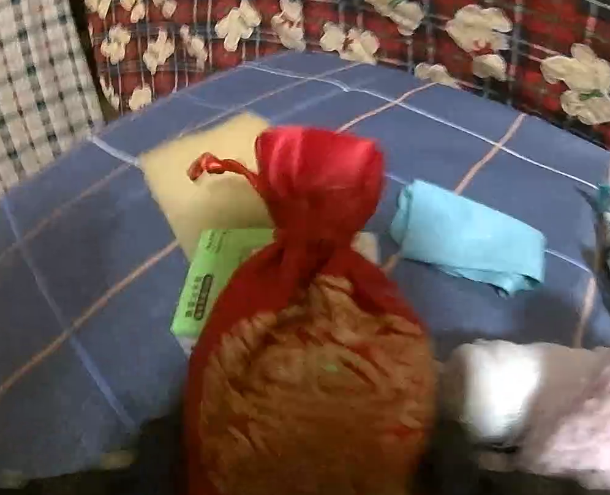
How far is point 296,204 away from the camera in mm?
97

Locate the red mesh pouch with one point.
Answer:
(305, 357)

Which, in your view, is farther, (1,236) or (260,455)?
(1,236)

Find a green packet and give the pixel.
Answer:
[217,282]

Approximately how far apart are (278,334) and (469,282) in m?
0.102

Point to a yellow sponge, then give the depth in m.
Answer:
(204, 190), 0.152 m

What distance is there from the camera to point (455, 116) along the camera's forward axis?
0.273 metres

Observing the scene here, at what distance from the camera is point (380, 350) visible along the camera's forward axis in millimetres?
82

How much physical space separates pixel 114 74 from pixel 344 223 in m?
0.732

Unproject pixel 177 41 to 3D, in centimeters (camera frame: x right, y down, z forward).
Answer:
(-20.5, -34.6, 53.0)

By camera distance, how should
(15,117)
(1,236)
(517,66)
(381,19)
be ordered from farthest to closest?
(15,117)
(381,19)
(517,66)
(1,236)

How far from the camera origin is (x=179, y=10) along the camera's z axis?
48.5cm

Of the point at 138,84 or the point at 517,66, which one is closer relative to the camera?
the point at 517,66

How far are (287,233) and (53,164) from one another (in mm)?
268

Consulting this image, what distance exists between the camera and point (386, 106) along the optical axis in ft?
0.929

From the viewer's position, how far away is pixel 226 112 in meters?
0.286

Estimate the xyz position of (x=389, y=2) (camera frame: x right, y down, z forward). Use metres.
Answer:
(0.081, -0.241, 0.302)

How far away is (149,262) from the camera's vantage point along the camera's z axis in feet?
0.566

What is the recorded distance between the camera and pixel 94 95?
653 millimetres

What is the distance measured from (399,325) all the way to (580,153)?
273mm
